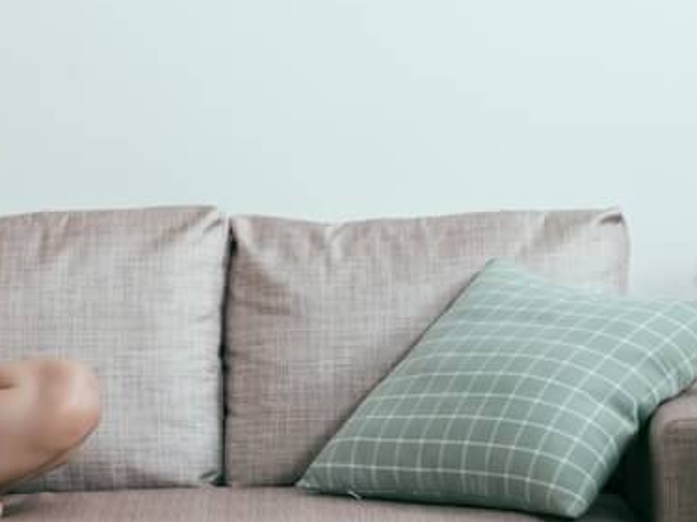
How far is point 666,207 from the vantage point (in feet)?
10.6

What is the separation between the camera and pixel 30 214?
2.94 metres

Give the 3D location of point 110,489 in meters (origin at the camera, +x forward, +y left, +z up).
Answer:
(2.74, 0.35, -0.34)

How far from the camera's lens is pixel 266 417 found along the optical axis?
9.18ft

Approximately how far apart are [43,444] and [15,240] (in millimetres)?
490

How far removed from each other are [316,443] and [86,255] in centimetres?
46

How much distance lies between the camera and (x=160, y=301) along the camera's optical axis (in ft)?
9.25

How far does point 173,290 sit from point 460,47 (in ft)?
2.36

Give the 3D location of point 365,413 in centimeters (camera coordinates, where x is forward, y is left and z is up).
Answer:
(263, -2, -21)

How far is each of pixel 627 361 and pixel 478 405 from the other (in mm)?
204

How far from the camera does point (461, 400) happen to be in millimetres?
2516

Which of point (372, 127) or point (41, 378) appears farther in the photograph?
point (372, 127)

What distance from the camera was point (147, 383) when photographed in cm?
277

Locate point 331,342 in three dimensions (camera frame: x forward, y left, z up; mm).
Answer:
(2803, 26, -123)

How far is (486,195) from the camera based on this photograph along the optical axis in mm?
3214

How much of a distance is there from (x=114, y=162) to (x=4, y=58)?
0.86 feet

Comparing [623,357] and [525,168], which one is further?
[525,168]

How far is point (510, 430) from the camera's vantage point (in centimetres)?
243

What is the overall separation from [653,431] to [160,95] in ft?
3.84

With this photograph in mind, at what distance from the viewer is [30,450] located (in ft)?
8.11
